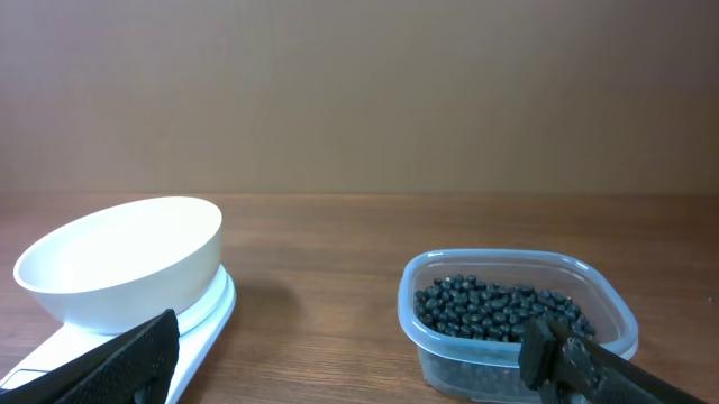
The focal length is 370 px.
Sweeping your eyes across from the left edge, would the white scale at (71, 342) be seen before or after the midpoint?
Before
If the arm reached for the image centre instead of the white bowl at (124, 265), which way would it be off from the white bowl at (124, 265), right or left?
Right
